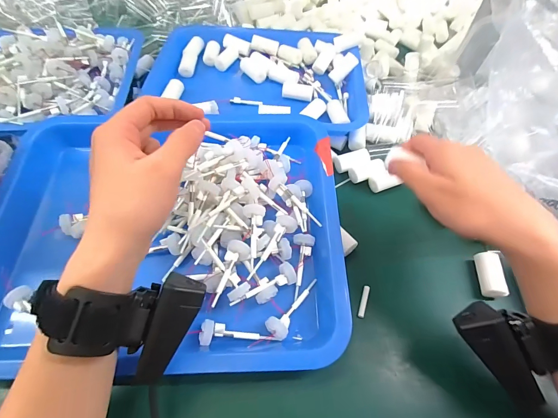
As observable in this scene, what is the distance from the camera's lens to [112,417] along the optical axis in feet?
0.780

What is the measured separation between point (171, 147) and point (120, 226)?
2.32 inches

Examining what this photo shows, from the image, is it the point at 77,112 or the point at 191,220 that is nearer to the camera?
the point at 191,220

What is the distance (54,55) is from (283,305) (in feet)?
1.427

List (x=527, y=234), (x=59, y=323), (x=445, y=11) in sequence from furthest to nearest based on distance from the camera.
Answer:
1. (x=445, y=11)
2. (x=527, y=234)
3. (x=59, y=323)

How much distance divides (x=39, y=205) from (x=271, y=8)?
45.0 centimetres

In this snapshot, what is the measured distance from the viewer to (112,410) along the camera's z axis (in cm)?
24.0

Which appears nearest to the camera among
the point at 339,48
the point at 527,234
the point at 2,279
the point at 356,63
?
the point at 527,234

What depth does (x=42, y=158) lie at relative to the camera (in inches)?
13.50

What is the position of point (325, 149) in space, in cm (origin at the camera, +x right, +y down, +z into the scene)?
(5.1, -6.4, 33.8)

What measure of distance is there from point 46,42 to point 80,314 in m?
0.416

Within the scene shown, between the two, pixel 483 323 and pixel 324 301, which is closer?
pixel 483 323

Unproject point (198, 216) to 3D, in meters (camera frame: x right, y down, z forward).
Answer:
(-0.074, 0.007, 0.292)

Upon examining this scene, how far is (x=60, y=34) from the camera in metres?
0.428

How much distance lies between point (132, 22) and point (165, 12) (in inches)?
2.63

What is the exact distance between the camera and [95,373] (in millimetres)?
197

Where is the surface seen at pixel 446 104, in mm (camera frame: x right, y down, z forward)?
(215, -134, 403)

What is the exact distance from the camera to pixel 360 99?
16.02 inches

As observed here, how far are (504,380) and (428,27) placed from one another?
54.5 centimetres

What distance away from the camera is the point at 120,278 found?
19.1 cm

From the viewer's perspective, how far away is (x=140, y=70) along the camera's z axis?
0.482 metres

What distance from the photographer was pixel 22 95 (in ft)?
1.222

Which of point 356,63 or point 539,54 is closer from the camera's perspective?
point 539,54
